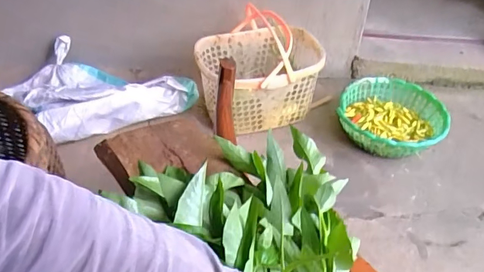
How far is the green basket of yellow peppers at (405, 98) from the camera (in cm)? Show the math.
Endpoints: (337, 116), (450, 116)
Real size ≈ 37.1 cm
Size in the image = 450 - 337 = 113 px
Focal length ≈ 440 px
Distance = focal length × real size / size in the image = 440 × 37.1 / 113 = 144.5 cm
